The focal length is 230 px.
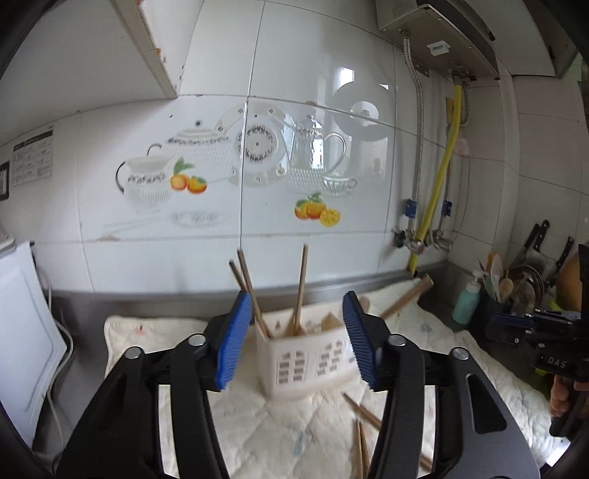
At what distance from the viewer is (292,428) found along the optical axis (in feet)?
0.81

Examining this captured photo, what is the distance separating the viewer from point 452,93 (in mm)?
481

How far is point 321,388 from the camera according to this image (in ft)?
1.05

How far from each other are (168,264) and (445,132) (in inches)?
30.40

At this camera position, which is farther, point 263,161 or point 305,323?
point 263,161

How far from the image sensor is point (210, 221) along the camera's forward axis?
0.37m

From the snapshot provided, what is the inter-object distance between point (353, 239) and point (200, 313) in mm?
351

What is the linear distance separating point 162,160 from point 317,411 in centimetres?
47.4

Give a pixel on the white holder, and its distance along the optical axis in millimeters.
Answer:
[306, 363], 287 millimeters

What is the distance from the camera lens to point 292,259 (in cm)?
45.0

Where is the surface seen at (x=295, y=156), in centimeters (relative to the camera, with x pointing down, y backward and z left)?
(-14.8, -39.2, 0.3)

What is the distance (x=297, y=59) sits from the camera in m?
0.33

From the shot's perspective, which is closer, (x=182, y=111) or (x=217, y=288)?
(x=182, y=111)

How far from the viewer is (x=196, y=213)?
1.182 ft

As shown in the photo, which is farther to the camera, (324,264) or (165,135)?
(324,264)

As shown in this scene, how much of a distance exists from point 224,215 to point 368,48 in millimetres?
491

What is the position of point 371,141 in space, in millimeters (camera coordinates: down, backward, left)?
(-207, -435, -158)

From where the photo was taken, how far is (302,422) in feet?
0.85
